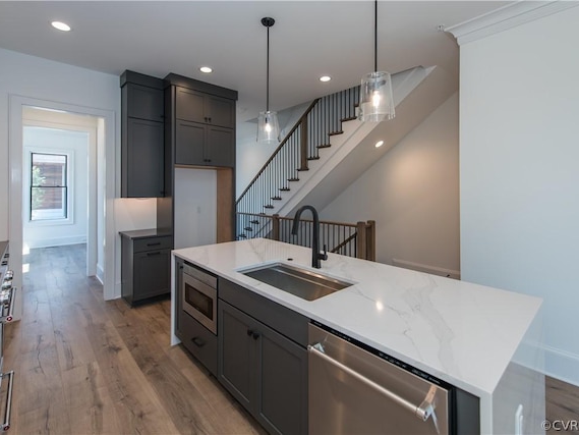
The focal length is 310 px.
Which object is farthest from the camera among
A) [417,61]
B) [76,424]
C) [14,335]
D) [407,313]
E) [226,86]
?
[226,86]

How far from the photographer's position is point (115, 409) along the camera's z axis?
196cm

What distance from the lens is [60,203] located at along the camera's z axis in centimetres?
736

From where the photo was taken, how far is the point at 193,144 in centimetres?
399

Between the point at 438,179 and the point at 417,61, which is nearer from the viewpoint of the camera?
the point at 417,61

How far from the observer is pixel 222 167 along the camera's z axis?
14.4 ft

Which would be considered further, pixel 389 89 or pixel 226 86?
pixel 226 86

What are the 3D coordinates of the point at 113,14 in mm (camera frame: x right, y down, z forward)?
(-1455, -1671, 2492)

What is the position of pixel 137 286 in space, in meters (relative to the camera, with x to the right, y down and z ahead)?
(-1.81, 0.83, 3.61)

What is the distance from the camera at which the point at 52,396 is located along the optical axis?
205cm

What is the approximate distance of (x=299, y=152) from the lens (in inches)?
222

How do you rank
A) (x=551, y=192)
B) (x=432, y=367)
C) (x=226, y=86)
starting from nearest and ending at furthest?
(x=432, y=367)
(x=551, y=192)
(x=226, y=86)

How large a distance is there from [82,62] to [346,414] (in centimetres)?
420

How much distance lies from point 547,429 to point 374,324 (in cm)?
165

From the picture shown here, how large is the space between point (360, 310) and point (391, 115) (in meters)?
1.36

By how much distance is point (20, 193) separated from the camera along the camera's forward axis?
10.6 feet

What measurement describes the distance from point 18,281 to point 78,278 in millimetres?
1580

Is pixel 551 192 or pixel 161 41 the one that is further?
pixel 161 41

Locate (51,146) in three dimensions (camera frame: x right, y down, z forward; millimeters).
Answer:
(-5554, -1660, 6998)

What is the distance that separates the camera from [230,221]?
4560 mm

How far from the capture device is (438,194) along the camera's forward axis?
4.93 metres

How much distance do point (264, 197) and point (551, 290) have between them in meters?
5.20

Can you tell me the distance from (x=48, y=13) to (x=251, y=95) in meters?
2.59
